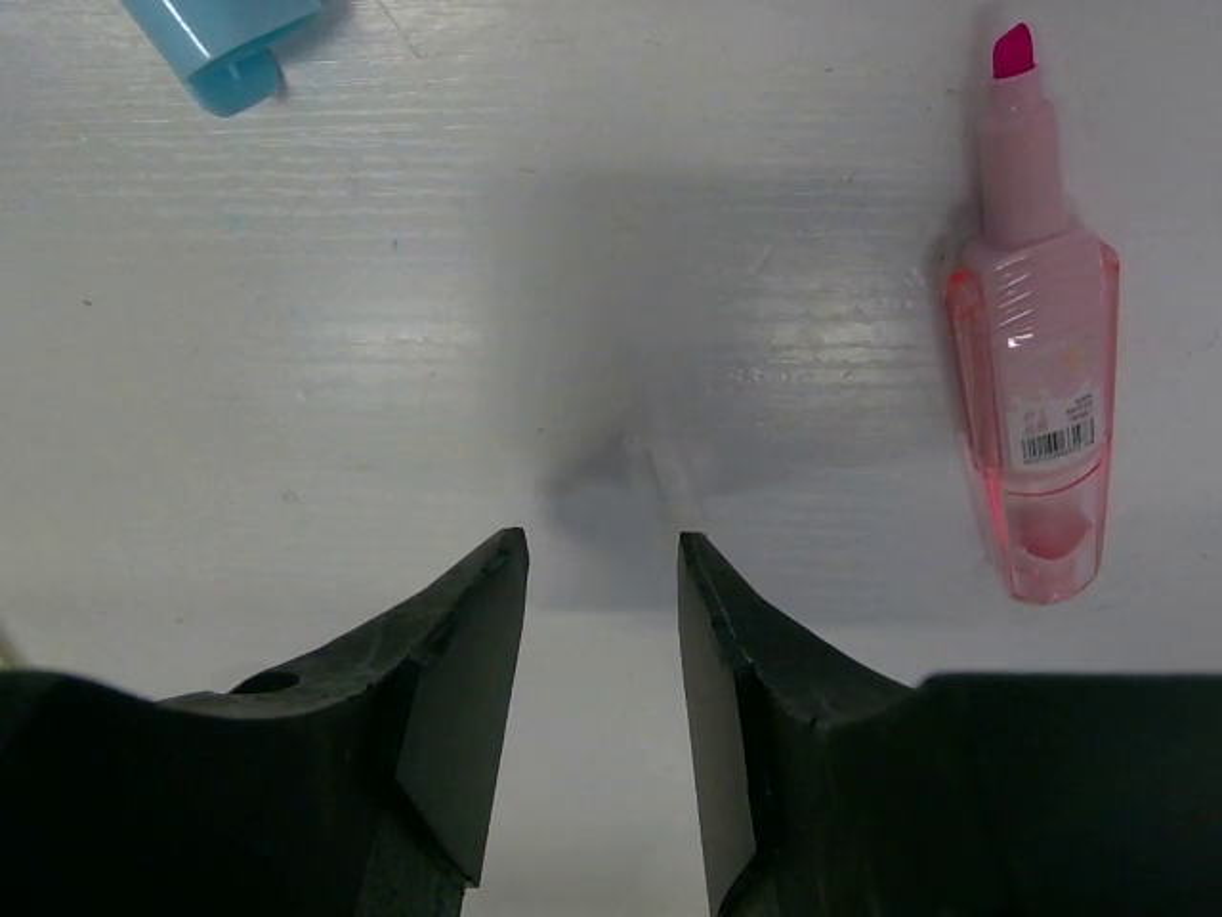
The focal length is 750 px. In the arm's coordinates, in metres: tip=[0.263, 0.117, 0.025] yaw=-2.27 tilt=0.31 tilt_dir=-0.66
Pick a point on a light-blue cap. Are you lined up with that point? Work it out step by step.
Light-blue cap: pixel (214, 42)
Where the gripper would land: (601, 507)
Offset right in the picture ≈ -0.047 m
Offset up in the picture ≈ 0.089 m
Picture right, in the arm's axes = (cos(yaw), sin(yaw)) = (cos(-2.27), sin(-2.27)) = (-0.644, -0.765)
Picture up, in the arm's axes = (-sin(yaw), cos(yaw)) = (0.765, -0.644)
Move = offset right · picture right + offset up · picture up = -0.047 · (-0.644, -0.765) + 0.089 · (0.765, -0.644) = (0.098, -0.021) m
New position = tip + move = (0.263, 0.117) + (0.098, -0.021) = (0.361, 0.096) m
Distance to move = √(0.098² + (-0.021)²) = 0.100 m
Lined up (within 0.02 m)? 0.100 ≥ 0.02, so no
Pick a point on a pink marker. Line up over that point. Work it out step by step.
Pink marker: pixel (1033, 291)
Where the gripper would land: (601, 507)
Offset right in the picture ≈ 0.074 m
Offset up in the picture ≈ 0.052 m
Picture right, in the arm's axes = (cos(yaw), sin(yaw)) = (cos(-2.27), sin(-2.27)) = (-0.644, -0.765)
Picture up, in the arm's axes = (-sin(yaw), cos(yaw)) = (0.765, -0.644)
Move = offset right · picture right + offset up · picture up = 0.074 · (-0.644, -0.765) + 0.052 · (0.765, -0.644) = (-0.008, -0.090) m
New position = tip + move = (0.263, 0.117) + (-0.008, -0.090) = (0.255, 0.027) m
Distance to move = √((-0.008)² + (-0.090)²) = 0.090 m
Lined up before moving (within 0.02 m)? 0.090 ≥ 0.02, so no
